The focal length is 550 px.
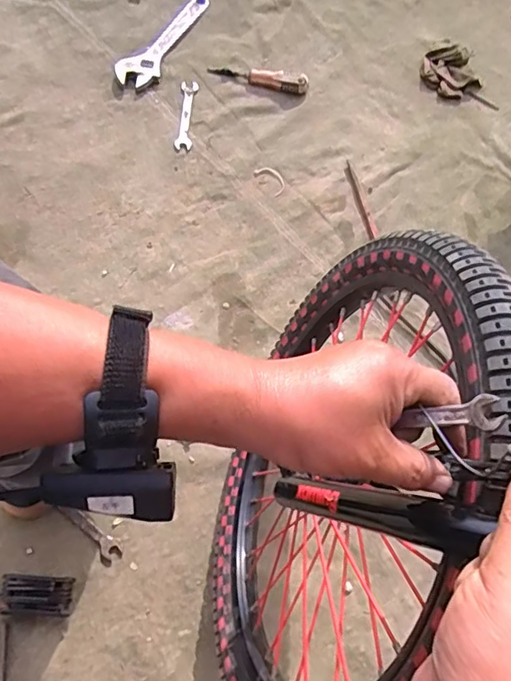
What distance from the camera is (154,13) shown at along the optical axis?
1019 millimetres

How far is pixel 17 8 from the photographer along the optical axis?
994 millimetres

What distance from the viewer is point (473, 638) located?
197 millimetres

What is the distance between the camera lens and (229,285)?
0.871m

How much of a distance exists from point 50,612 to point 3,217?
58.9cm

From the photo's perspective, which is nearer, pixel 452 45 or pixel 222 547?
pixel 222 547

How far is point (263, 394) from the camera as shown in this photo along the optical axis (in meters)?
0.283

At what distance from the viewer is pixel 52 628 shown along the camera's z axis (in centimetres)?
67.9

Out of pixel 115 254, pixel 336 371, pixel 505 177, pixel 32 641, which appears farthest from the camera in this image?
pixel 505 177

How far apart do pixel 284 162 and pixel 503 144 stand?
1.368 feet

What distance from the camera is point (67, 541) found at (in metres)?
0.717

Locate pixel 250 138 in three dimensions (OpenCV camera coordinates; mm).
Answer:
(-10, -354, 961)

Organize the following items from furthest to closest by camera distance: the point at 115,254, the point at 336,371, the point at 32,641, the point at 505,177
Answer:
the point at 505,177 → the point at 115,254 → the point at 32,641 → the point at 336,371

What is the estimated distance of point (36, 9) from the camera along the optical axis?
0.983 metres

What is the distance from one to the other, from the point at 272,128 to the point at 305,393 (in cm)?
79.5

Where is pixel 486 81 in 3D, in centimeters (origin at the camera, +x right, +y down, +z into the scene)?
(44.4, -49.8, 105.3)

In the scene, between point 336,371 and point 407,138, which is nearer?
point 336,371

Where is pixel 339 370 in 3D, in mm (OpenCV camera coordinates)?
(45, 16, 292)

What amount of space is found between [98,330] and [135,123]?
780mm

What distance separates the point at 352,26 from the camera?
1053 millimetres

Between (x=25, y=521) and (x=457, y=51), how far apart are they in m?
1.093

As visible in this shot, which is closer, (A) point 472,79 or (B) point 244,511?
(B) point 244,511

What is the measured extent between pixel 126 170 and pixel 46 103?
0.630ft
